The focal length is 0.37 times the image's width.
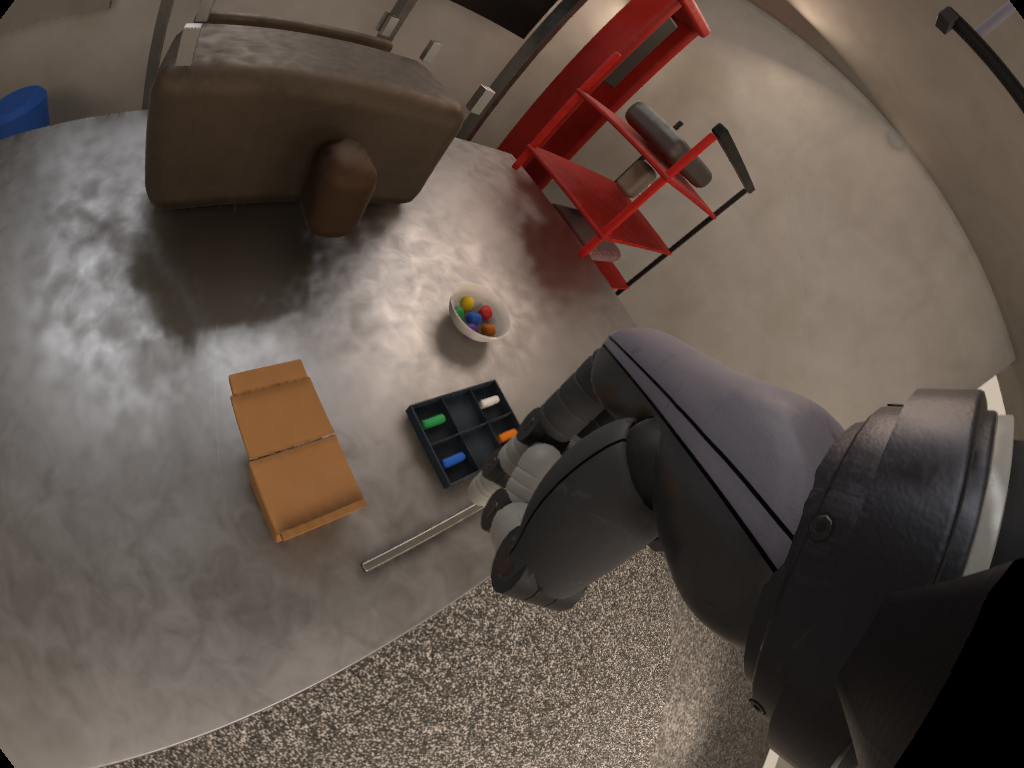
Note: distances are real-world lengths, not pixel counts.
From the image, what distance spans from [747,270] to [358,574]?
2722mm

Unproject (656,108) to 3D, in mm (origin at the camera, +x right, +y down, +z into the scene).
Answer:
(1115, -2125, 2235)

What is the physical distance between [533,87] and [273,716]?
4.241m

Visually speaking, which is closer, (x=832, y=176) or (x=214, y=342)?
(x=214, y=342)

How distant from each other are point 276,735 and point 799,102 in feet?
13.675

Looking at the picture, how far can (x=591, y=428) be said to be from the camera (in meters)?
0.152

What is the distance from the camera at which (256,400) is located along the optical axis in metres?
0.431

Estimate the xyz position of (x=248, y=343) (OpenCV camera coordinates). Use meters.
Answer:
(-0.451, -0.069, 0.538)

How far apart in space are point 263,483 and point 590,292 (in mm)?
1229

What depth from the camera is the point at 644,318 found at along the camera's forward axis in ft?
9.192

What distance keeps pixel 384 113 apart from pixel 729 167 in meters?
2.480

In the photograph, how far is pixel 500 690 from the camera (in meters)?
1.197

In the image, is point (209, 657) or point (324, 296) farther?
point (324, 296)

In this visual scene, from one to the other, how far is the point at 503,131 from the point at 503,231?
2590mm

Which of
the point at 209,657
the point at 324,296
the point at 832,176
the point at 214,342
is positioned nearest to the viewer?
the point at 209,657

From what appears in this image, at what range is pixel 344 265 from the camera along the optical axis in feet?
2.429

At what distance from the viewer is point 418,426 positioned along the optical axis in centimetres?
65.4

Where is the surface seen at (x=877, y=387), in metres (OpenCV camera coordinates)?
(2.421, 0.023, 1.678)

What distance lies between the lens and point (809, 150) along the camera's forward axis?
161.6 cm

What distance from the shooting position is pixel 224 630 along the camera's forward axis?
0.325 metres

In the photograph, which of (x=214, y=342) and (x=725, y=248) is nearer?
(x=214, y=342)

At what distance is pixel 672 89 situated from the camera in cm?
209.5

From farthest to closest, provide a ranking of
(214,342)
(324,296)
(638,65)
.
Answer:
(638,65) → (324,296) → (214,342)
